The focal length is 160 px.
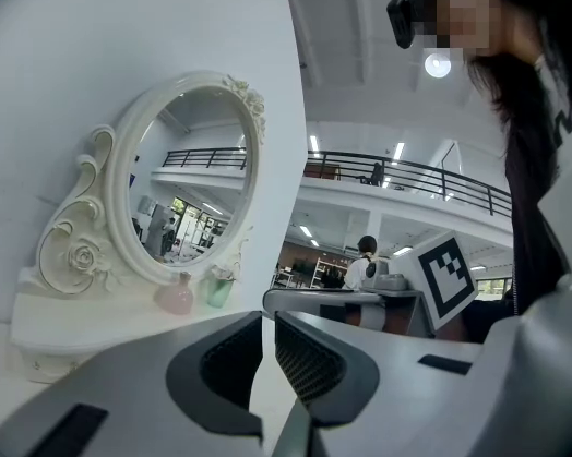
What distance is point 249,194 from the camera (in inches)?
25.80

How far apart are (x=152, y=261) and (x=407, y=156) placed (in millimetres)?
6367

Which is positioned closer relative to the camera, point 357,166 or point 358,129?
point 357,166

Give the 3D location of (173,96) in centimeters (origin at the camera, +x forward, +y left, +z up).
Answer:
(25.9, 24.6, 29.7)

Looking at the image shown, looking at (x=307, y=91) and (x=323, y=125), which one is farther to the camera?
(x=323, y=125)

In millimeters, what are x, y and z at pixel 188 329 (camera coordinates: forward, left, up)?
(72, 52, -55)

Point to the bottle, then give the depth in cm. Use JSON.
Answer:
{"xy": [178, 296], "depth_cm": 36.0}

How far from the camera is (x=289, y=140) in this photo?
923mm

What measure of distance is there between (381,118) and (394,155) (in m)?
1.323

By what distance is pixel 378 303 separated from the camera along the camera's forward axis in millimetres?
112

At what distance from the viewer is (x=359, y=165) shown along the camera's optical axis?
11.795ft

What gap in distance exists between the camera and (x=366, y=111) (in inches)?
150.52

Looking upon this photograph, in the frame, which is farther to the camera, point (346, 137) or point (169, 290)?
point (346, 137)

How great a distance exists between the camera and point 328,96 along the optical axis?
379.0 cm

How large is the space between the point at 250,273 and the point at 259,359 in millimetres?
733

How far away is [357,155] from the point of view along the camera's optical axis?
3.592m

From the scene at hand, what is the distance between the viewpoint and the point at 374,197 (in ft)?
9.274

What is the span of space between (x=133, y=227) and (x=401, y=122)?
228.85 inches
